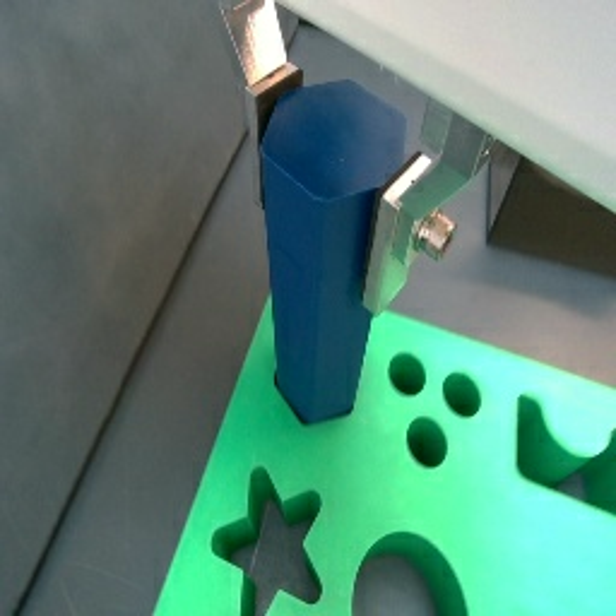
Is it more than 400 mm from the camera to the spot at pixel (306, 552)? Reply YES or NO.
NO
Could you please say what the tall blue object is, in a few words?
A hexagonal peg or block
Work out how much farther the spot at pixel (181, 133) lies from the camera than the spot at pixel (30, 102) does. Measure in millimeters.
87
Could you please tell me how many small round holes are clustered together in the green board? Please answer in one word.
Three
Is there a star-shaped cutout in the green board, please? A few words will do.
Yes, there is.
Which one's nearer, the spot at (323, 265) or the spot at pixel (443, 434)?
spot at (323, 265)
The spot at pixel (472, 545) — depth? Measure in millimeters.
180
